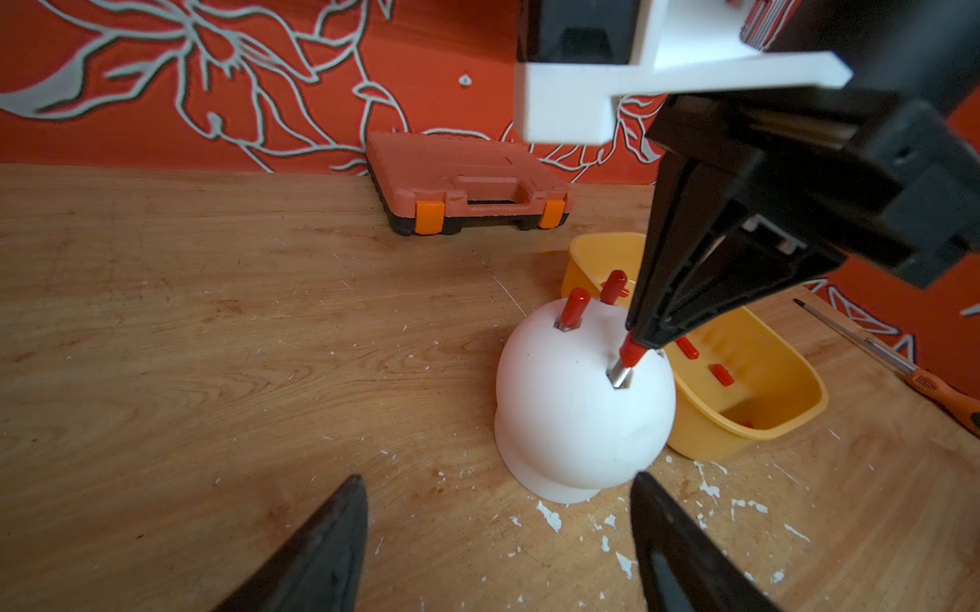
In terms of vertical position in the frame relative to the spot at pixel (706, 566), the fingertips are further up.
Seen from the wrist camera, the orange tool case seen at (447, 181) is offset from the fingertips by 6.0 cm left.
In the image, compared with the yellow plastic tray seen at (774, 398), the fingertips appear lower.
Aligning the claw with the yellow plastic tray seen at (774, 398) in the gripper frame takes 26.8 cm right and 14.4 cm down.
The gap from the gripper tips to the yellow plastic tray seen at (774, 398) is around 35.9 cm.
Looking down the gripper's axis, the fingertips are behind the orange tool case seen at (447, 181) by 38.2 cm.
